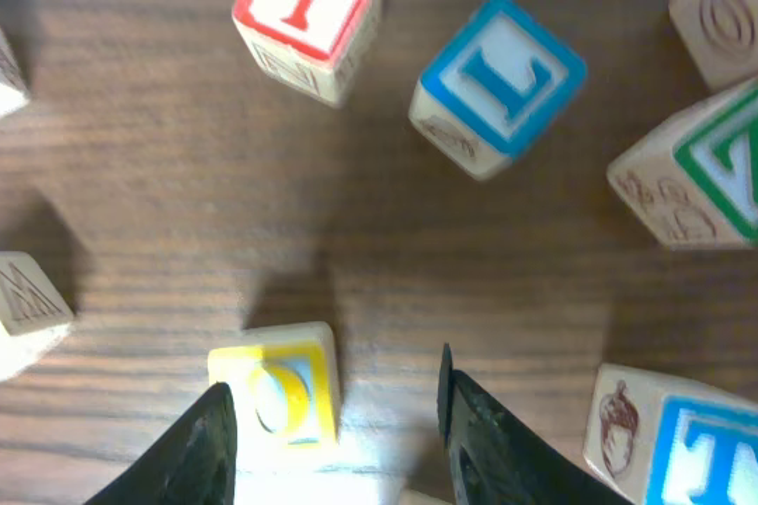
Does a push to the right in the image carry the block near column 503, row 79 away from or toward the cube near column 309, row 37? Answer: away from
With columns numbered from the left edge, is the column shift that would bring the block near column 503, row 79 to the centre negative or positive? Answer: negative
